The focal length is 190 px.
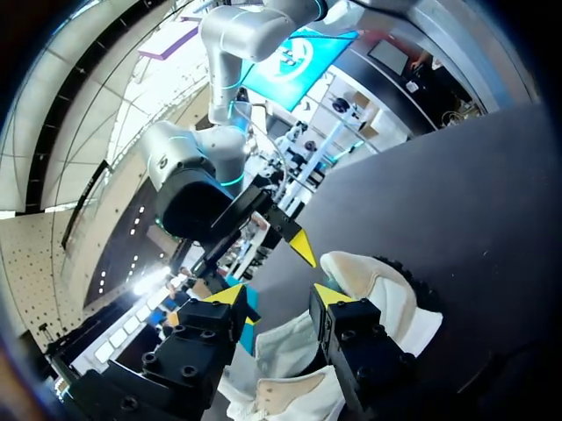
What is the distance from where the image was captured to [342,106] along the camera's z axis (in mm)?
2640

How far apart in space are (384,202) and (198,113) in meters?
6.194

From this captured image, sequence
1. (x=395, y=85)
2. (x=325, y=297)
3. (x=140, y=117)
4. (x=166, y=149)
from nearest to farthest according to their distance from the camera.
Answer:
1. (x=325, y=297)
2. (x=166, y=149)
3. (x=395, y=85)
4. (x=140, y=117)

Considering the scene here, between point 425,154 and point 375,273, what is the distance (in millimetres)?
295

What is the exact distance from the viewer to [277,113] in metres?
4.872

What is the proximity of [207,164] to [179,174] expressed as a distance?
95 mm

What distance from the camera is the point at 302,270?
18.87 inches

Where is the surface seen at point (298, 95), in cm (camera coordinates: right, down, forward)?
(13.8, -88.6, 116.2)

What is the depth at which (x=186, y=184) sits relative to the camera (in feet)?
0.498

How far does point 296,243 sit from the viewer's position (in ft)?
0.595

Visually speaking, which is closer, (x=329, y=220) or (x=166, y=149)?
(x=166, y=149)

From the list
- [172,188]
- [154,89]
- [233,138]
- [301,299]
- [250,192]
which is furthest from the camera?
[154,89]

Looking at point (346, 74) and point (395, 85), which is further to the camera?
point (346, 74)

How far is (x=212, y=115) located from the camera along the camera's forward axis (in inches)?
23.00

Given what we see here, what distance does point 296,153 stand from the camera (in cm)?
308.1

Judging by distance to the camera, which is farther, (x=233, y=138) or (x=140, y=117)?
(x=140, y=117)

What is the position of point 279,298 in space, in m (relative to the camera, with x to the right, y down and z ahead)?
(0.001, 0.233, 0.482)

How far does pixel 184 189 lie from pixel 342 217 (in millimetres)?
403

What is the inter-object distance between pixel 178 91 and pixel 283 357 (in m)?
6.425

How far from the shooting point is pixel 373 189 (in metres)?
0.393

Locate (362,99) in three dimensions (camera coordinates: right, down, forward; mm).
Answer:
(1227, -1714, 2167)

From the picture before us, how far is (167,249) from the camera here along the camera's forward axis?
5934 millimetres

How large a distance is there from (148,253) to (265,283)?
276.02 inches
